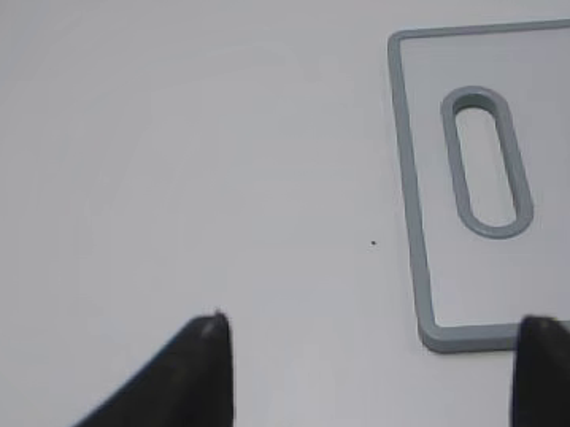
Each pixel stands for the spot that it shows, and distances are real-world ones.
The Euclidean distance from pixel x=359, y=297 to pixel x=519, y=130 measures 6 inches.
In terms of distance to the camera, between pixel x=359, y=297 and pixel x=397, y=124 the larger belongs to pixel x=397, y=124.
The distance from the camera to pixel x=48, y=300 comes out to 17 inches.
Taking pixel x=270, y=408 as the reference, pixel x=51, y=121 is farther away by 5 inches.
